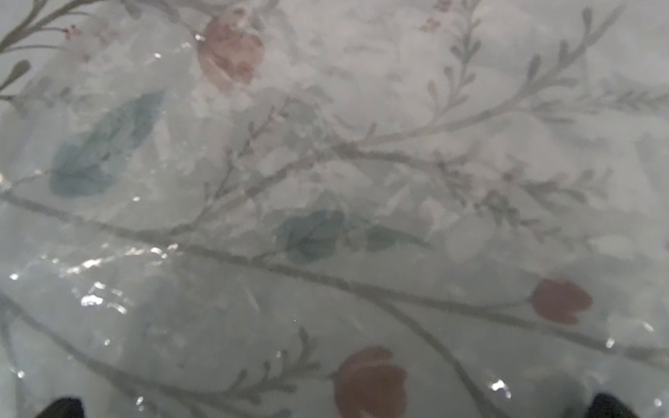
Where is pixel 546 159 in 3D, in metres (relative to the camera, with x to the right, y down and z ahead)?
(0.044, -0.010, 0.105)

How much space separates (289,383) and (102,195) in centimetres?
5.6

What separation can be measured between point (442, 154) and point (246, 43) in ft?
0.162

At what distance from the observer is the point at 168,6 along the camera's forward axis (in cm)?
11.1

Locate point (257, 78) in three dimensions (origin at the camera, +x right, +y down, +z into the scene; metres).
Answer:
(-0.017, -0.028, 0.110)

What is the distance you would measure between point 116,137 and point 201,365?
5.0 cm

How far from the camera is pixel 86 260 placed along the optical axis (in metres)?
0.113

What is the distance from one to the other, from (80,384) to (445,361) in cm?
7.7

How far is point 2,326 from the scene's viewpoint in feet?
0.374

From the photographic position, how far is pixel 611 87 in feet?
0.341

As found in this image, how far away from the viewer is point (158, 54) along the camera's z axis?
112mm

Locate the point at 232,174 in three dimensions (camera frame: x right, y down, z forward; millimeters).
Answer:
(-23, -8, 110)

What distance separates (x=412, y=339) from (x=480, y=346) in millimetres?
13

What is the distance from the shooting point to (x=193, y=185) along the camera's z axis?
11.1 centimetres

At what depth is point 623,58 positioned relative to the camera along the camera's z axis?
0.340 ft

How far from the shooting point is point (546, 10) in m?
0.105

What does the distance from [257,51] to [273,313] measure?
0.054 m

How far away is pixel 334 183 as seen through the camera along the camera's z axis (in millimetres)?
108
